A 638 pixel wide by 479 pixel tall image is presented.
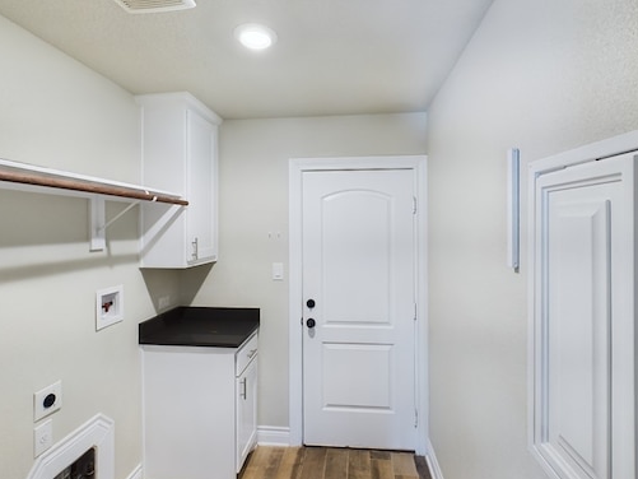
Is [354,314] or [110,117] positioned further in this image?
[354,314]

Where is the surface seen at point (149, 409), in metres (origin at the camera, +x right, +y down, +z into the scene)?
(-1.03, 1.04, 2.20)

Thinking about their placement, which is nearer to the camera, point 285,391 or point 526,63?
point 526,63

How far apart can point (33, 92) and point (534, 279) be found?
197 cm

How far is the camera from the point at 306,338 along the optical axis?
2.59 meters

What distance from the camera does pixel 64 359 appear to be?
1630mm

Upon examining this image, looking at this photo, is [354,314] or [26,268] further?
[354,314]

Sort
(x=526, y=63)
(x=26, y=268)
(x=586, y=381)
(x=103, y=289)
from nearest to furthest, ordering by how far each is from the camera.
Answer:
(x=586, y=381), (x=526, y=63), (x=26, y=268), (x=103, y=289)

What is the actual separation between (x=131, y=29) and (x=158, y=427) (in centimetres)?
214

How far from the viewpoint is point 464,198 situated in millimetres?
1665

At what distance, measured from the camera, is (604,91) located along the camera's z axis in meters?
0.72

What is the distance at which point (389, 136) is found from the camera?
2.53 meters

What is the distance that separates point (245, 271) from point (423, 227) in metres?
1.31

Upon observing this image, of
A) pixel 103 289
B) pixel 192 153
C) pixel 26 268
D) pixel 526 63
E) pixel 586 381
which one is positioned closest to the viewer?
pixel 586 381

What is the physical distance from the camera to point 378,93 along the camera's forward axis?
7.05 feet

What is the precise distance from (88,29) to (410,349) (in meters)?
2.48

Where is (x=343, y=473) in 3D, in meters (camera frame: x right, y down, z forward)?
(0.16, 1.49, 2.29)

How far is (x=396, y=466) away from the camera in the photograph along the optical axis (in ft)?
7.73

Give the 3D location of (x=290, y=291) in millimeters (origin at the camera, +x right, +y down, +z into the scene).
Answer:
(-199, 369, 2577)

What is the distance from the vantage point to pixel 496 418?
1277 mm

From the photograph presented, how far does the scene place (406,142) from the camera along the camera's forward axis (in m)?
2.52

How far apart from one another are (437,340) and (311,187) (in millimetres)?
1316

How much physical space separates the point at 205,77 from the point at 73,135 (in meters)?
0.70
